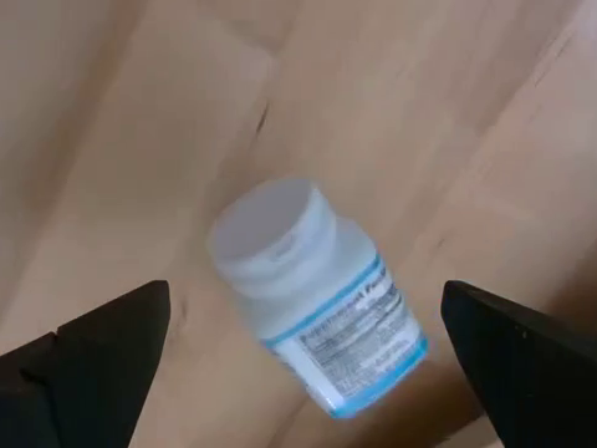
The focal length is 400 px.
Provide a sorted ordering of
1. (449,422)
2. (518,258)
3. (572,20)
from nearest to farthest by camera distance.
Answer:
(572,20), (518,258), (449,422)

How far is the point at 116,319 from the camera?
78 mm

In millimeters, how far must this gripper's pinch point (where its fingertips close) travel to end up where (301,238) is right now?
17

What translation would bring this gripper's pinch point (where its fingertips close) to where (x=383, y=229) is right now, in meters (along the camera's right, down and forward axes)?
(0.031, -0.017, 0.060)

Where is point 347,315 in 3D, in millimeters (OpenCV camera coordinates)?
(13, 24, 109)

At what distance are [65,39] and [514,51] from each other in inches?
6.17

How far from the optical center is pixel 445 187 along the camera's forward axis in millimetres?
173

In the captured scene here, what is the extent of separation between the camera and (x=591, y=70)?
177mm

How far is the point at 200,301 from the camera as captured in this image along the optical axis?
0.497ft

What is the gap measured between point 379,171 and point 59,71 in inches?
4.42

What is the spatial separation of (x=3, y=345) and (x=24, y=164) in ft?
0.212

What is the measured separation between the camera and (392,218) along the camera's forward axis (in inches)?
6.67

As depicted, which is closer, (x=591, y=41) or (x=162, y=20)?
(x=162, y=20)

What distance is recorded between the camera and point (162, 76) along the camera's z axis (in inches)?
4.61

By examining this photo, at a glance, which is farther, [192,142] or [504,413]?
[192,142]

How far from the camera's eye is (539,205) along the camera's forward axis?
19.9 centimetres

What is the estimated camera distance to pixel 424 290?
19.3 cm

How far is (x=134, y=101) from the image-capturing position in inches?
4.61

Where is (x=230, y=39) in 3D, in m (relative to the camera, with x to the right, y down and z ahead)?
(-0.021, -0.056, 0.120)

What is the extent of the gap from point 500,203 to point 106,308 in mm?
172

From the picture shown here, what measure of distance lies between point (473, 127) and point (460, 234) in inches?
1.91

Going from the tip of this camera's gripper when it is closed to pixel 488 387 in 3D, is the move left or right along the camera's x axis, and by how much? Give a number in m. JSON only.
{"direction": "right", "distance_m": 0.038}

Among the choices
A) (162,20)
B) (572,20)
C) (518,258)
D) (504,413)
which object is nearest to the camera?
(504,413)

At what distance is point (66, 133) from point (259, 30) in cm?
6.5

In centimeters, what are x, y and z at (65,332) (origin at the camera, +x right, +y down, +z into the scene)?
(-4.3, 2.0, 7.0)

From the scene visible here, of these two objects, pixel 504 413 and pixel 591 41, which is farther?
pixel 591 41

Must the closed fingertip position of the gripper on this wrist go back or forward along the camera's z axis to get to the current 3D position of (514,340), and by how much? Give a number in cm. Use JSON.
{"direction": "back", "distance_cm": 2.7}
